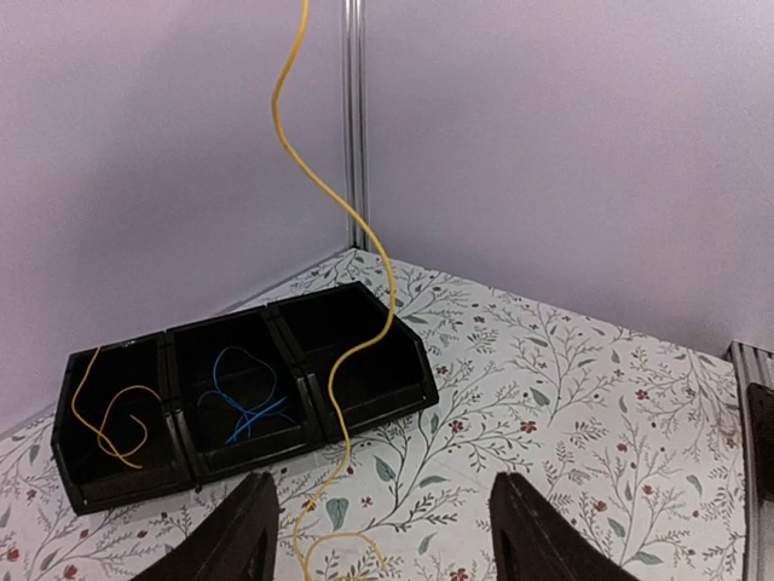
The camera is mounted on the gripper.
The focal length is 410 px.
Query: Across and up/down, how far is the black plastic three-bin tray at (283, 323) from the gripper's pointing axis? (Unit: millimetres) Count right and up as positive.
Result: [-106, -131]
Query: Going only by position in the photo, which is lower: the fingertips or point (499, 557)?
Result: point (499, 557)
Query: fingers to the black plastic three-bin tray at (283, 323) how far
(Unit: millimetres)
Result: 345
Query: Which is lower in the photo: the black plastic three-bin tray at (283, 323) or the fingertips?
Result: the fingertips
